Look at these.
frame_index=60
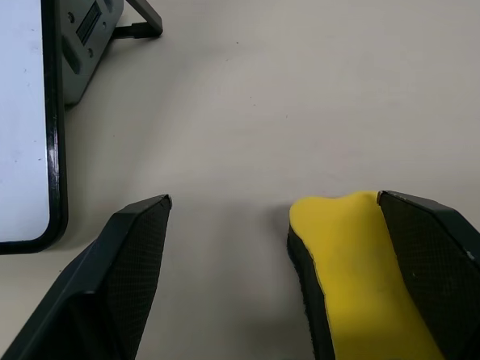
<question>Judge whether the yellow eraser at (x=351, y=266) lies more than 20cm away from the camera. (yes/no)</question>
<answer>No</answer>
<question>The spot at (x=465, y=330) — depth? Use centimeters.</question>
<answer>6.3cm</answer>
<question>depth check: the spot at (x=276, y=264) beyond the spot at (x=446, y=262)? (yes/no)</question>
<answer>Yes</answer>
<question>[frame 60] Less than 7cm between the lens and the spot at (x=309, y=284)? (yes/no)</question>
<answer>No</answer>
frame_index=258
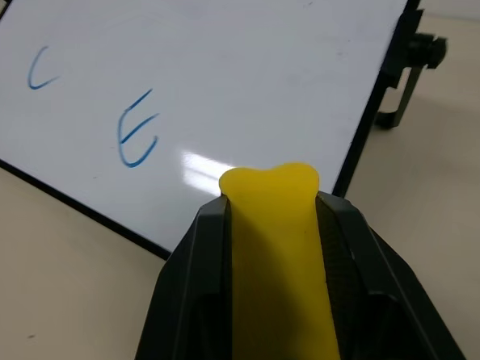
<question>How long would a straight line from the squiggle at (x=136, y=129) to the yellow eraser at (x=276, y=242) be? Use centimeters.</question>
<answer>11.4cm</answer>
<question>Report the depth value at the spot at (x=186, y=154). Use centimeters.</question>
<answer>15.9cm</answer>
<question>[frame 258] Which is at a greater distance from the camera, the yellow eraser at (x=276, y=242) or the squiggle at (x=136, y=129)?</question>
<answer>The squiggle</answer>
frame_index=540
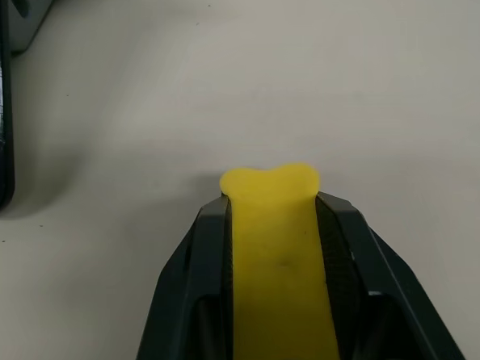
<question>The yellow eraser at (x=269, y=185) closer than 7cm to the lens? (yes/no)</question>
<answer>No</answer>
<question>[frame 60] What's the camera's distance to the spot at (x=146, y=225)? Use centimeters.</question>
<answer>8.0cm</answer>
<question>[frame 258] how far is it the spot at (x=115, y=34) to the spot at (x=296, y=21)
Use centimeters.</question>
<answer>11.4cm</answer>
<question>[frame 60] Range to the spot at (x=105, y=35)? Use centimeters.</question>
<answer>19.0cm</answer>
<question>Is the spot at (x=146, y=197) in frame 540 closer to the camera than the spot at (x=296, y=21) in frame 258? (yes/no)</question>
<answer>Yes</answer>
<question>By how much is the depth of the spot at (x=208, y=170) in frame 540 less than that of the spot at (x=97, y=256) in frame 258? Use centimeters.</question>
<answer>3.7cm</answer>
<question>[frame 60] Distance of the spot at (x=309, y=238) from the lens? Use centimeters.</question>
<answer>10.1cm</answer>
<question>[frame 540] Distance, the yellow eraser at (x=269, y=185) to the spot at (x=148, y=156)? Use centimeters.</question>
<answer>5.7cm</answer>
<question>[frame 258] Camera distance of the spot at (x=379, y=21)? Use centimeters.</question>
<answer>14.5cm</answer>
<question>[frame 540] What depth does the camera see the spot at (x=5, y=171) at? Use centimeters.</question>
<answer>10.2cm</answer>
